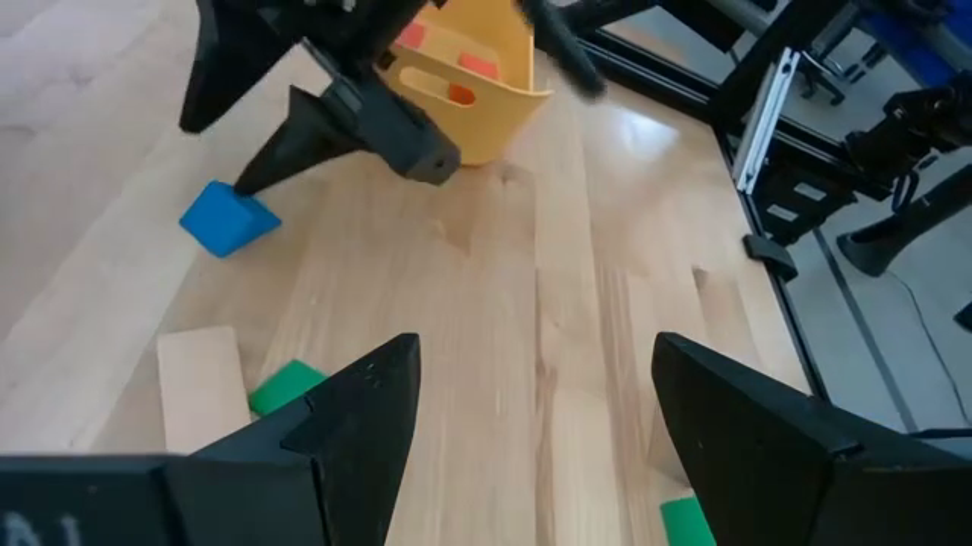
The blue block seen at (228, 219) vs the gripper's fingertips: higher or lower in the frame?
Higher.
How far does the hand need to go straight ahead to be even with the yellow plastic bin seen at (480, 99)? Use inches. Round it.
Approx. 9 inches.
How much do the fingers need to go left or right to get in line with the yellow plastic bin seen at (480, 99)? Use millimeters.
17 millimeters to the left.
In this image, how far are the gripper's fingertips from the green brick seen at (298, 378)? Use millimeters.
Approx. 150 millimeters.
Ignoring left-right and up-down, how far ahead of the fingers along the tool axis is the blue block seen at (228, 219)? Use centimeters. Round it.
Approx. 14 centimeters.
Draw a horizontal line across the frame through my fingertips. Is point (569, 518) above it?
No.
